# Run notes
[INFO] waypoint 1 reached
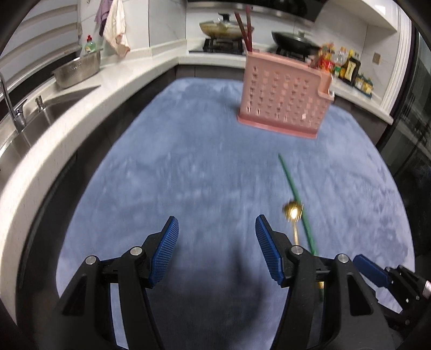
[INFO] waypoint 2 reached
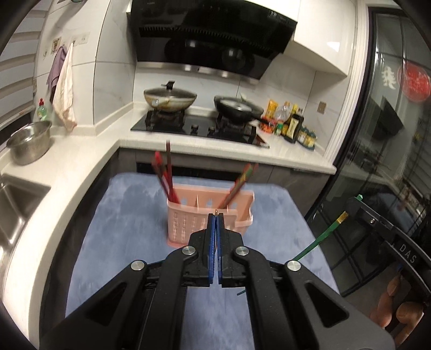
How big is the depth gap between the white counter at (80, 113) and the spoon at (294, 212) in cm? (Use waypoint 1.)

approx. 4.1 cm

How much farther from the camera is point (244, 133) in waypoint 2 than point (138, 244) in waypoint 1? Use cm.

81.8 cm

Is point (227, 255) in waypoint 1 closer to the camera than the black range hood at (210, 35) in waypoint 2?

yes

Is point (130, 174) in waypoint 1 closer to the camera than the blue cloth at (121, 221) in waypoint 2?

yes

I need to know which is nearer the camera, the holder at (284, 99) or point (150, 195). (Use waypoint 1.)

point (150, 195)

